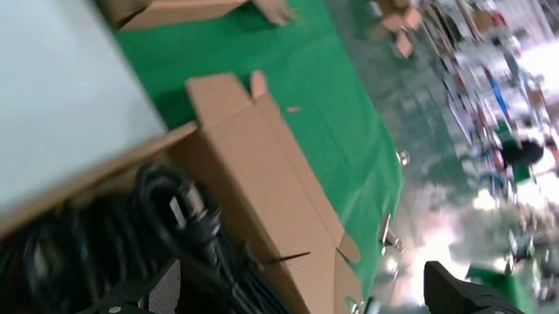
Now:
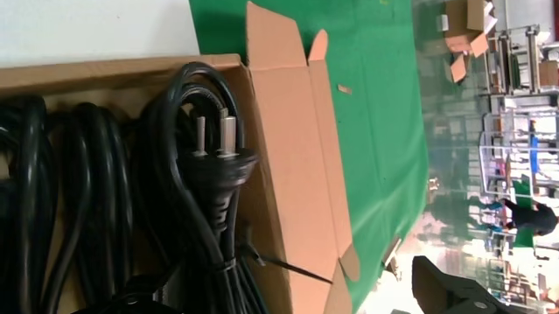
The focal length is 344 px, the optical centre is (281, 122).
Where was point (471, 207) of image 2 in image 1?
[464, 164]
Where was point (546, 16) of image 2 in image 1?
out of view
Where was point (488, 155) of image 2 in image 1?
[460, 110]
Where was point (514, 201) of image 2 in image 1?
[499, 143]
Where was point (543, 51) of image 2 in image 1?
[470, 3]
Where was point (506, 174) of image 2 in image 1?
[483, 121]
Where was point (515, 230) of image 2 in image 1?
[511, 168]
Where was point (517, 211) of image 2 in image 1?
[505, 151]
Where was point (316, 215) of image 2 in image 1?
[301, 218]
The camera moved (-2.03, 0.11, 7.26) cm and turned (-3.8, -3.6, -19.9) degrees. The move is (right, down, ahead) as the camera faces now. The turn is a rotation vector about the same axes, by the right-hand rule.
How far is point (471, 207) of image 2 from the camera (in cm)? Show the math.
Same point in image 1: (464, 164)
Lens distortion: small
With the camera's turn undone = (464, 164) rotated by (3.8, 3.6, 19.9) degrees = (468, 207)
Parallax in x = 468 − 471 = -3 px, too small to triangulate
Estimated depth ≈ 472.8 cm
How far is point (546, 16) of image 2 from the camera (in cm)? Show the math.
Same point in image 1: out of view, so can't triangulate
Estimated depth ≈ 511.6 cm
